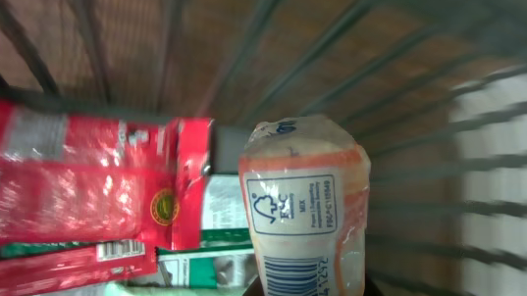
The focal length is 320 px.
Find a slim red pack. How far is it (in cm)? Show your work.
Pixel: (50, 271)
Endpoints: (70, 249), (76, 286)
Size in pixels = sqrt((76 - 70)**2 + (286 - 249)**2) = 37 px
Physical size ~ 2.9 cm
Distance = focal length * physical size / size in pixels = 320 * 2.9 / 37 = 25.1 cm
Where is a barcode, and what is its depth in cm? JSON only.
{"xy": [114, 250], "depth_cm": 24.7}
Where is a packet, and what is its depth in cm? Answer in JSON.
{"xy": [290, 242], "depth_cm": 5.6}
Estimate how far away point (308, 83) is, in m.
0.221
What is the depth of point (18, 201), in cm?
20.9
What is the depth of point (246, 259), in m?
0.301
